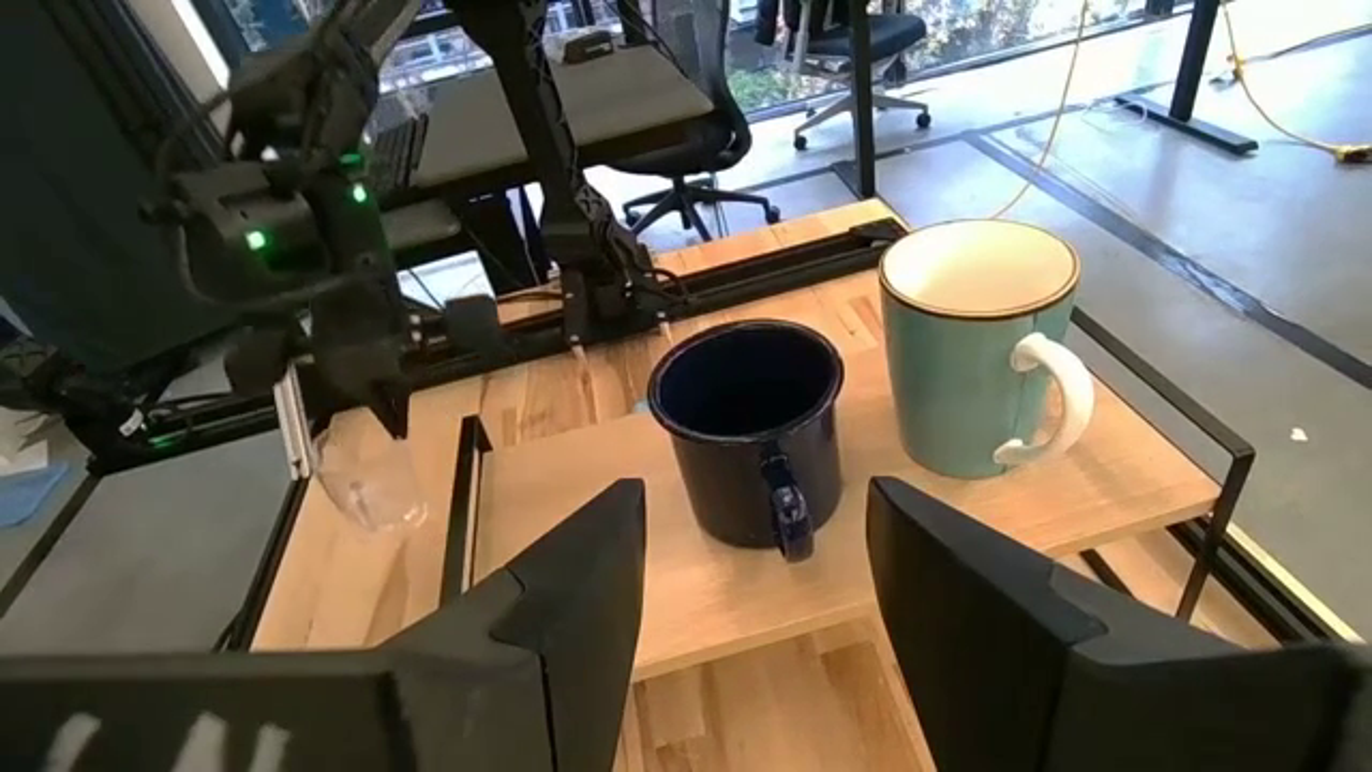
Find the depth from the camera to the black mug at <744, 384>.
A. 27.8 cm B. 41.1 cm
B

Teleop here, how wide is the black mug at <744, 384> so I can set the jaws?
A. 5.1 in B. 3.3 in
B

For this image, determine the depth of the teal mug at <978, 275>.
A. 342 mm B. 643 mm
A

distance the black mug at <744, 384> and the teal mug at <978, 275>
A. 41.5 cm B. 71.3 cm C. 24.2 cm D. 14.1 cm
D

